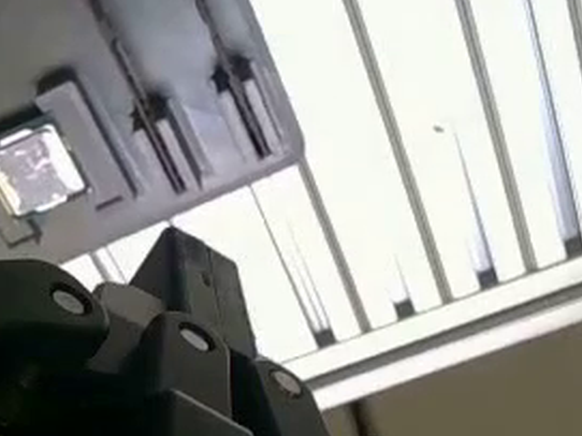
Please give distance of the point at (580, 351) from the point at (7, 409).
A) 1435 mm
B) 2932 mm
A
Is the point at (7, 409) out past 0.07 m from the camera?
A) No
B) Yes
B
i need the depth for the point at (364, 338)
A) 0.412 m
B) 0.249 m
A
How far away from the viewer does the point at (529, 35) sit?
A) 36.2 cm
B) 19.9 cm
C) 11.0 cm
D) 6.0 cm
A
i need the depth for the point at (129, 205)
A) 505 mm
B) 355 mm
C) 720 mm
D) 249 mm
B
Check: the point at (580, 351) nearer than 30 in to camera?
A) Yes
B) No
B
